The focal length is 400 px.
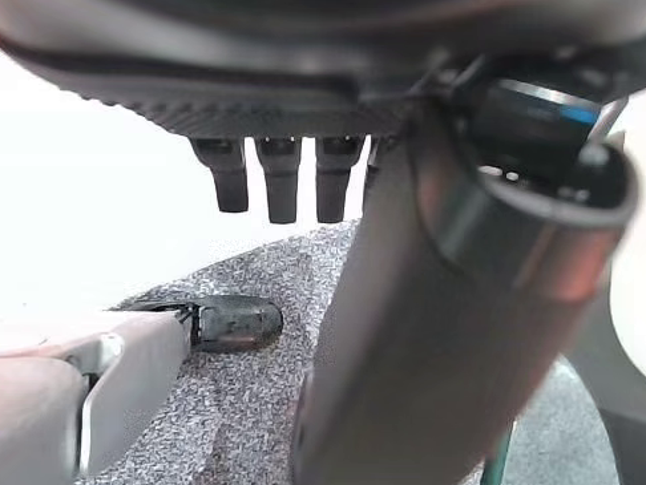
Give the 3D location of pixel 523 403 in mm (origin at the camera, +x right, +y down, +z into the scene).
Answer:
(39, 31, 79)

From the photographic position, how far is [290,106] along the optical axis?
0.211ft

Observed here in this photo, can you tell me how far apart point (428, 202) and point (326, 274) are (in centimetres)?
48.2

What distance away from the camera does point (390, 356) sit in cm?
7.9

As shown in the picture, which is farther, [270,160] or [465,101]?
[270,160]

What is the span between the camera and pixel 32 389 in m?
0.128

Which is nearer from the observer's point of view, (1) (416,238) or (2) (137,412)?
(1) (416,238)

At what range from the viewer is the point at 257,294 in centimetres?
52.2

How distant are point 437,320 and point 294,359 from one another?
18.58 inches

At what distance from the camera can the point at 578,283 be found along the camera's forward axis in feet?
0.200

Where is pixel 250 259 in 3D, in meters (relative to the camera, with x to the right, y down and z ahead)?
(-0.096, 0.023, 0.532)

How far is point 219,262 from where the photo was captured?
0.524 meters

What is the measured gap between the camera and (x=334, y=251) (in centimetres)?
55.1

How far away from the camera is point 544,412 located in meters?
0.590

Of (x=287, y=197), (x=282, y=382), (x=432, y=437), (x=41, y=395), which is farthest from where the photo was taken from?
(x=282, y=382)

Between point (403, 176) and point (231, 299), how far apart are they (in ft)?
1.505

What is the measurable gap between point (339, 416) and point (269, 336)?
0.427 m

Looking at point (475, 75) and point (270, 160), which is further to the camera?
point (270, 160)

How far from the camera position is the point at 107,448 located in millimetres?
177

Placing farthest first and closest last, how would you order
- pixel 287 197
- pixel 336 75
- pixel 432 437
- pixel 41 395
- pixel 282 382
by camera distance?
1. pixel 282 382
2. pixel 287 197
3. pixel 41 395
4. pixel 432 437
5. pixel 336 75

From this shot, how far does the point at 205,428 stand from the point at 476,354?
494 mm

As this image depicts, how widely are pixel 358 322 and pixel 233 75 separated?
0.175 ft

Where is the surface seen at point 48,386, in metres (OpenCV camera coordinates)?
(-0.095, 0.050, 0.138)
